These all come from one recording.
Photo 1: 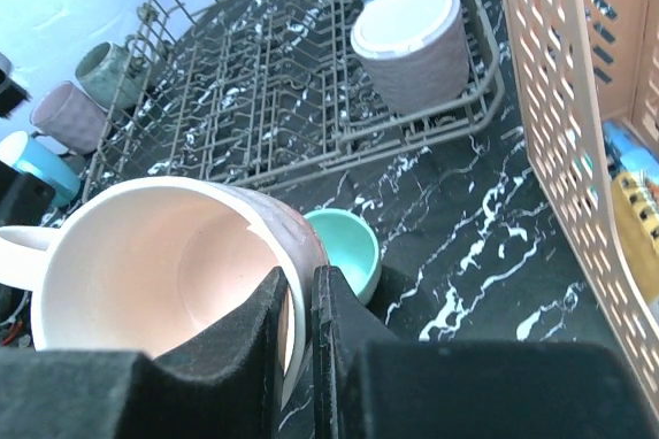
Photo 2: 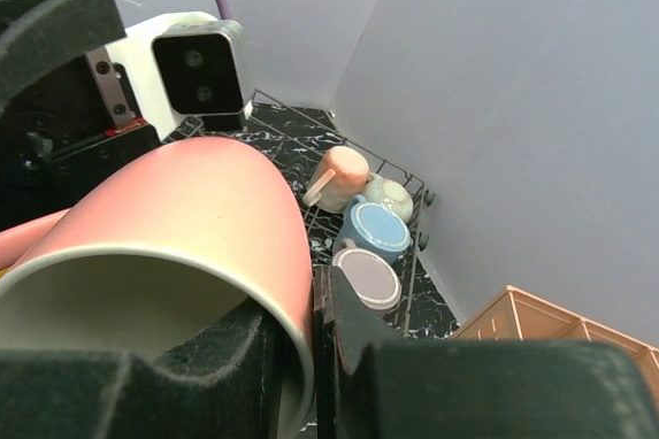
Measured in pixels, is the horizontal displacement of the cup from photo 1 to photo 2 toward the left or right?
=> right
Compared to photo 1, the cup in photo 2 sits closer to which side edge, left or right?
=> right
